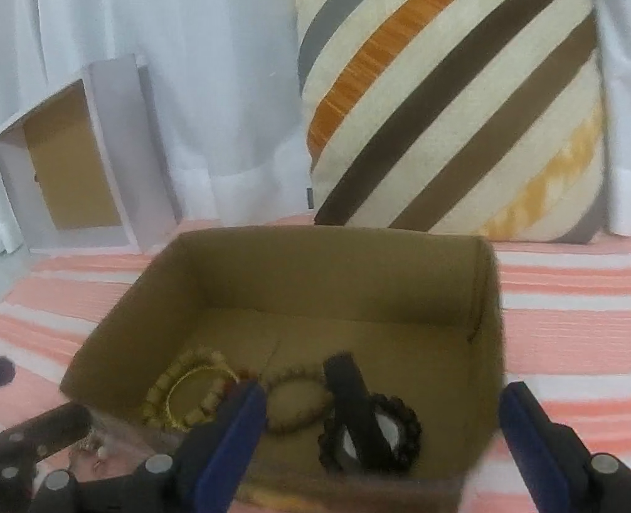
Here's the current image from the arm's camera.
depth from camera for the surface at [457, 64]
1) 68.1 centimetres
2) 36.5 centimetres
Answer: 2
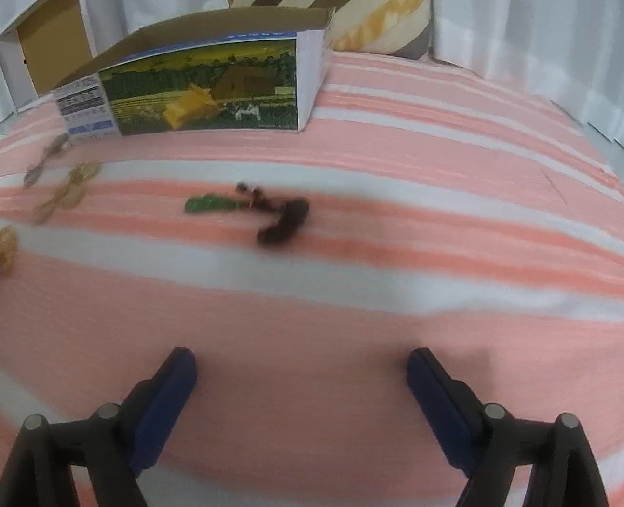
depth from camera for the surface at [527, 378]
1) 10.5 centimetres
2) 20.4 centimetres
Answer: 1
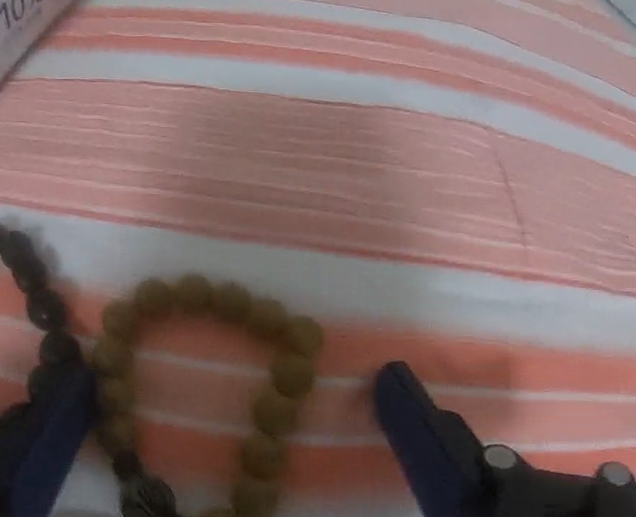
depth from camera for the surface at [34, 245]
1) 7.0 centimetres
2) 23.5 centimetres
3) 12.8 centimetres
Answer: 3
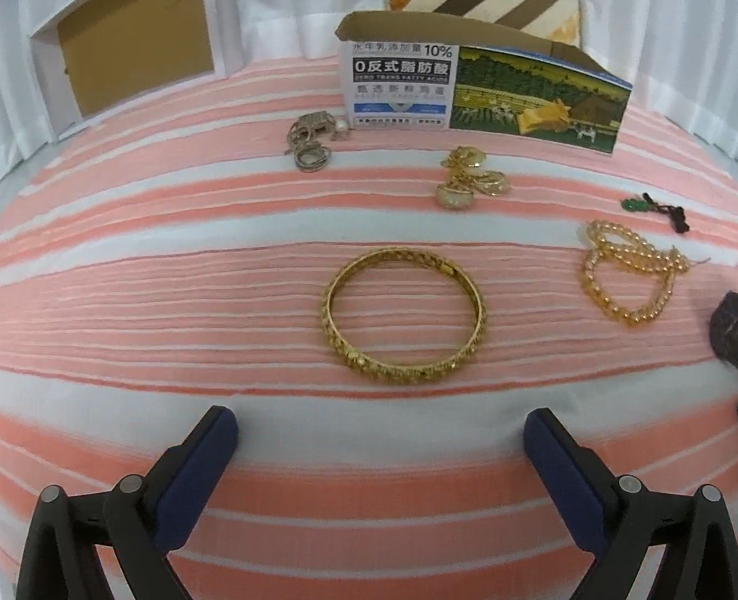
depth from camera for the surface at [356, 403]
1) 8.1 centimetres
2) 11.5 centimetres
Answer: 2
